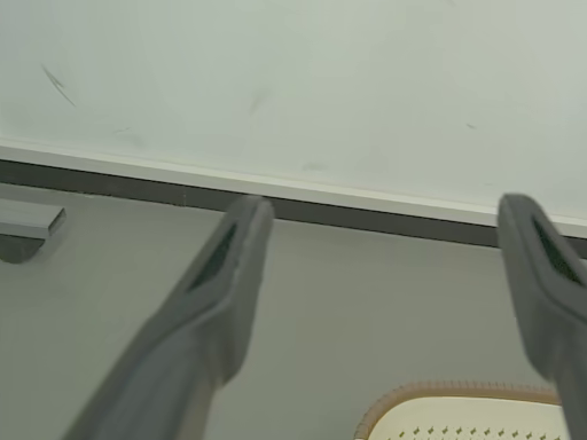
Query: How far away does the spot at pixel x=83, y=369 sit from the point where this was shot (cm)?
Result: 65.5 cm
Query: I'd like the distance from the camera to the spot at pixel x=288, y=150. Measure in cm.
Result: 77.7 cm
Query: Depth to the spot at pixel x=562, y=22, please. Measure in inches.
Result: 23.7 in
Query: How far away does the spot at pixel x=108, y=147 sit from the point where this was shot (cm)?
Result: 82.3 cm
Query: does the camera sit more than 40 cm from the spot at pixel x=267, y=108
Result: Yes
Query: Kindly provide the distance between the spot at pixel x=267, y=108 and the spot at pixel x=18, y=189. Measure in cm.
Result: 39.1 cm
